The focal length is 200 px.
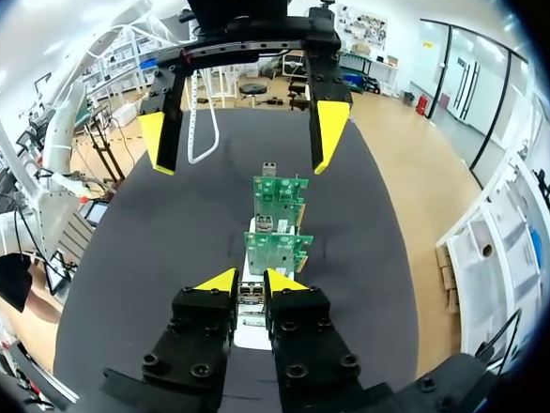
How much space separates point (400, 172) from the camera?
5.470ft

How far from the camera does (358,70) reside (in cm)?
297.0

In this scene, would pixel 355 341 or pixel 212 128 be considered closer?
pixel 355 341

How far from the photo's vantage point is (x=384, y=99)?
304.2 centimetres

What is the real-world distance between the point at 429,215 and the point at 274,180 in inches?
69.50

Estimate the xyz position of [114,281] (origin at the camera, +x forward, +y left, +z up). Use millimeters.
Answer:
(257, 292, -143)

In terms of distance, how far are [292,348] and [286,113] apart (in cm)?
69.8

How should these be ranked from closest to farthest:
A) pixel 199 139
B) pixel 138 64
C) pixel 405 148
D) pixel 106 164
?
pixel 199 139 < pixel 106 164 < pixel 405 148 < pixel 138 64

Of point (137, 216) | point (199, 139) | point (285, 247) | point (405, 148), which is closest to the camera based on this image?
point (285, 247)

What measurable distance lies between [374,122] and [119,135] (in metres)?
3.51

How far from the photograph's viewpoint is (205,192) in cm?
40.3

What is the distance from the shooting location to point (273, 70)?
315.2 centimetres

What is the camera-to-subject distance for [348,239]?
34.9cm

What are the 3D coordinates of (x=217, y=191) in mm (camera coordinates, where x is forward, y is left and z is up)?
(407, 122, 31)

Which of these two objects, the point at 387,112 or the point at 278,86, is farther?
the point at 278,86

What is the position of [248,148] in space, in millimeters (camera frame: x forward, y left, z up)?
(504, 69, 152)

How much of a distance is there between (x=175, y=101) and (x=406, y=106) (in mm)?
4482

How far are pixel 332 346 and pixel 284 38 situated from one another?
17.6cm

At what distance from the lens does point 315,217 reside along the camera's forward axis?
37.9 centimetres

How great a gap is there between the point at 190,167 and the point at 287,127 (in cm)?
31.8

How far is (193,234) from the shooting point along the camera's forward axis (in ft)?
1.11

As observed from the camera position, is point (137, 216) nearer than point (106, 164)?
Yes

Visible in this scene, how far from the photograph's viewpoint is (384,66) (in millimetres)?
2891
